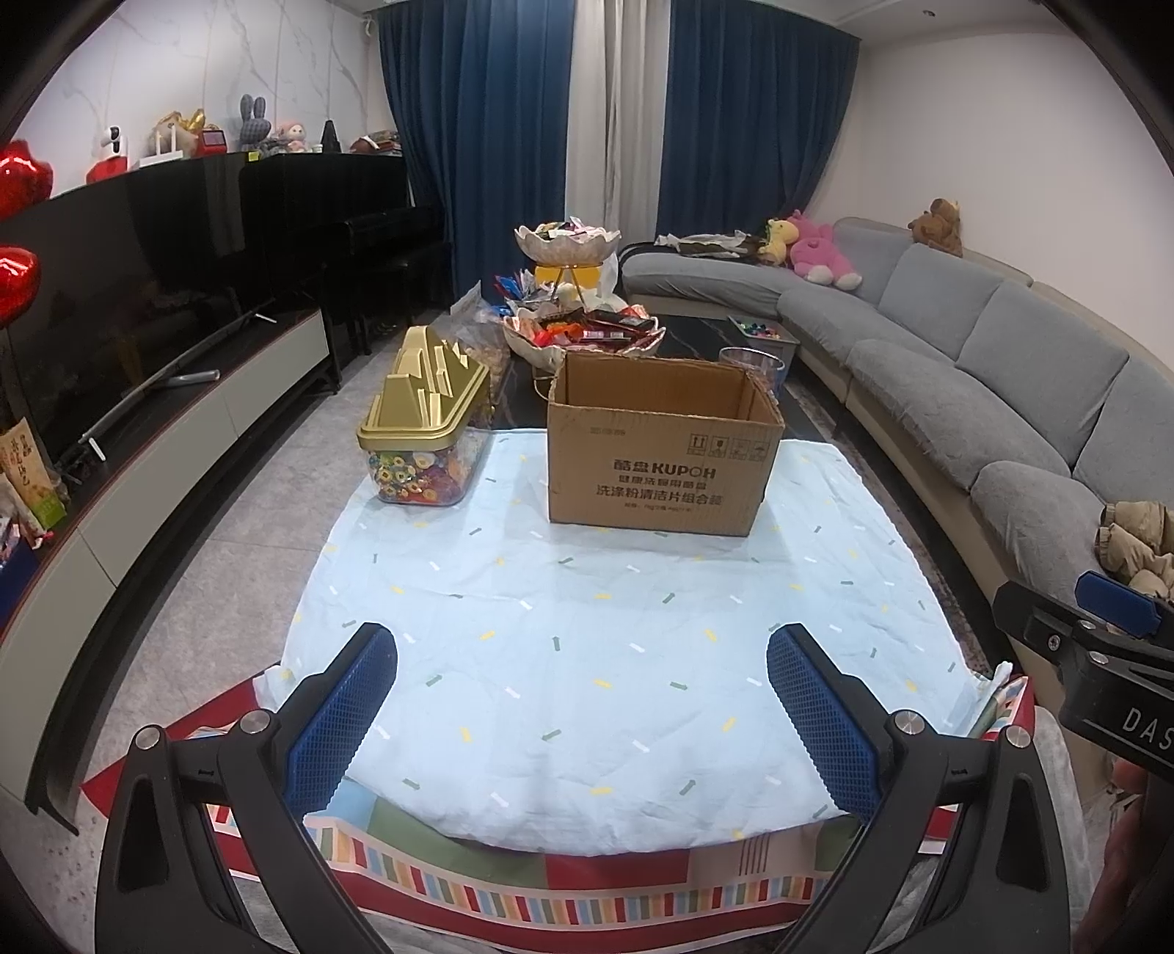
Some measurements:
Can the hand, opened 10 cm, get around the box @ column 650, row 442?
No.

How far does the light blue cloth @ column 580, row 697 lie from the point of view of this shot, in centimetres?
34.4 cm, roughly.

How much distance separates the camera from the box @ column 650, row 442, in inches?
That's 16.8 in.

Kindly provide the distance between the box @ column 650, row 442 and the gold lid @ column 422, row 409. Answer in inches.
Estimated: 9.7 in.

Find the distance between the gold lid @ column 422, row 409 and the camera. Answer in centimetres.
That's 46.7 cm.

